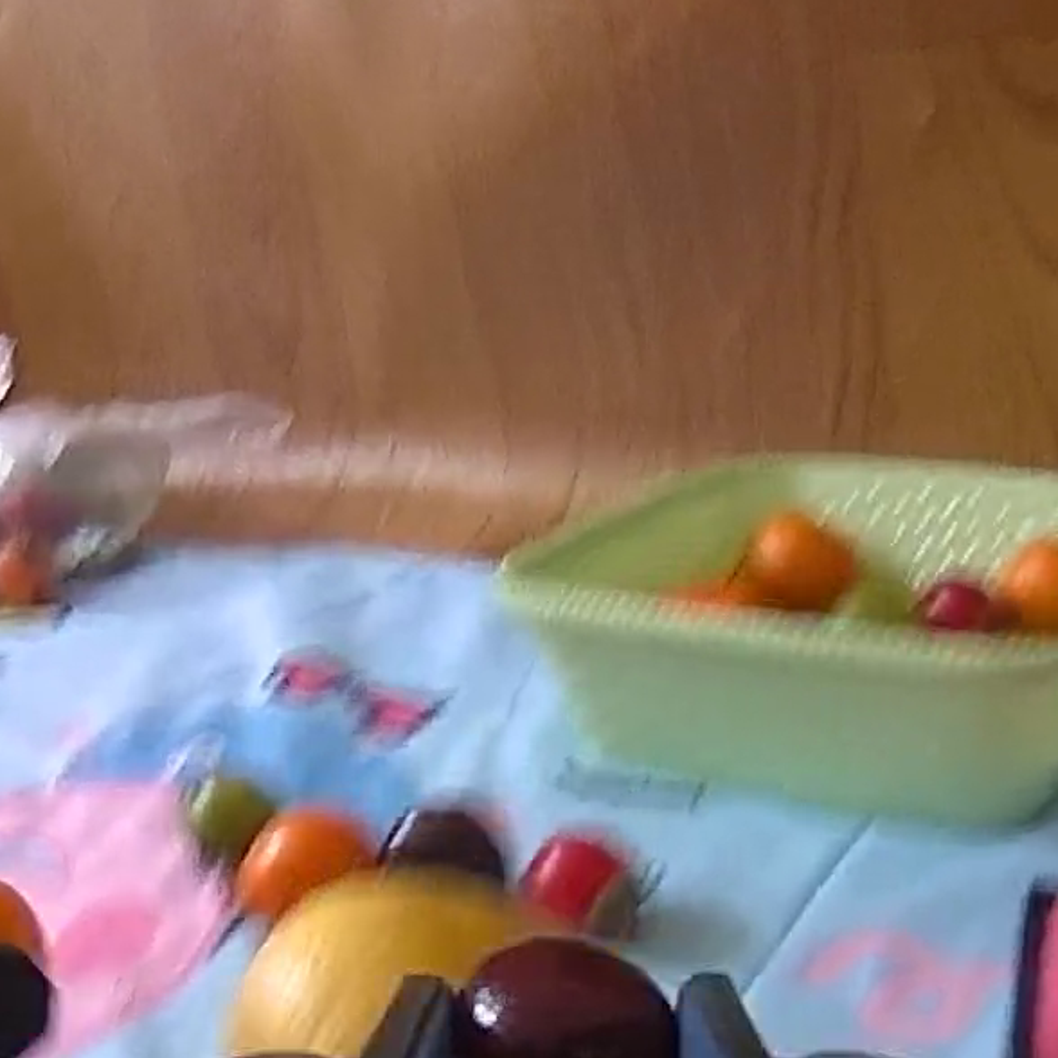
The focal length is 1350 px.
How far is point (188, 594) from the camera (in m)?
0.567
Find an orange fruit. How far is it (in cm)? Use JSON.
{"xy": [304, 846], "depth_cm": 29.8}
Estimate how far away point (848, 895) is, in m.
0.296
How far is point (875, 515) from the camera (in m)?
0.454
